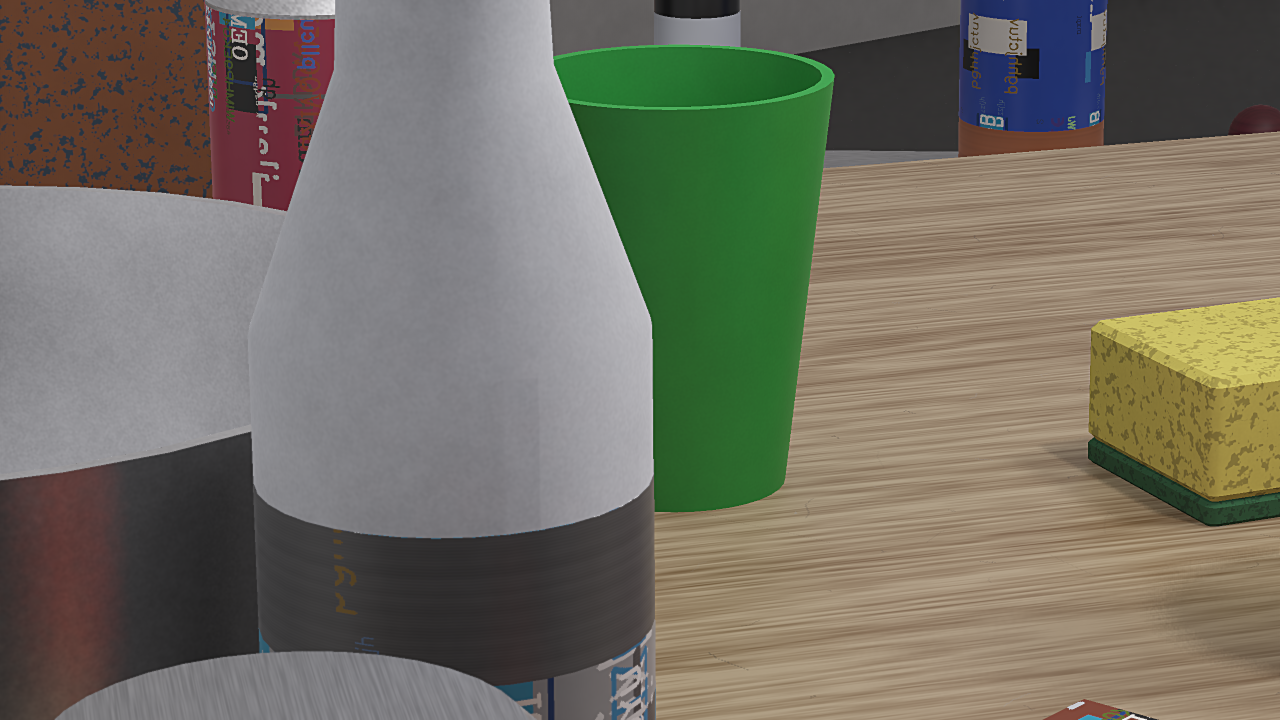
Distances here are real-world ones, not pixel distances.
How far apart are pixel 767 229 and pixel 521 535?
35.8 cm

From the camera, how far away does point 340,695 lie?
443 mm

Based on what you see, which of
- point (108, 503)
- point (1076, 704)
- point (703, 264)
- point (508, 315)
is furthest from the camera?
point (703, 264)

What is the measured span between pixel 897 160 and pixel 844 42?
274.9cm

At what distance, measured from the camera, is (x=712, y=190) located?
2.828 ft

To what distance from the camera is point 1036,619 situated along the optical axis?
2.684ft

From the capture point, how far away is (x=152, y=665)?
22.40 inches

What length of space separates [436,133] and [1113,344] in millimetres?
420

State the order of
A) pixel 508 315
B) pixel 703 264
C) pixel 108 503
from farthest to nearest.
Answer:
1. pixel 703 264
2. pixel 108 503
3. pixel 508 315

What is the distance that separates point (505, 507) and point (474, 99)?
58mm

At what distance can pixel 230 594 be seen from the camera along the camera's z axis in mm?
575

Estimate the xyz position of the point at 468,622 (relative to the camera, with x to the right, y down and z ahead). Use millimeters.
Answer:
(-25, 38, 524)

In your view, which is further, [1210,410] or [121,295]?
[1210,410]

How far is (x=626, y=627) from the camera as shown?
0.540m

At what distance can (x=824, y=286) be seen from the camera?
1.097 m

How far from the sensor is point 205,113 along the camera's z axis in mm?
3786

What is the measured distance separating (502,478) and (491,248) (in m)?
0.033

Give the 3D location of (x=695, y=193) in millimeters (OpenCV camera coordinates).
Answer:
(13, -39, 861)

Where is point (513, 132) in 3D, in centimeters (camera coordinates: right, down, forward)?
(-1.8, -3.2, 52.0)

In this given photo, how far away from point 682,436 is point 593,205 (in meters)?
0.357

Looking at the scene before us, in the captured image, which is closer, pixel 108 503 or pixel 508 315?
pixel 508 315

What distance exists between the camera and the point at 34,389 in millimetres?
740

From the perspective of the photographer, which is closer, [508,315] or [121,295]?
[508,315]
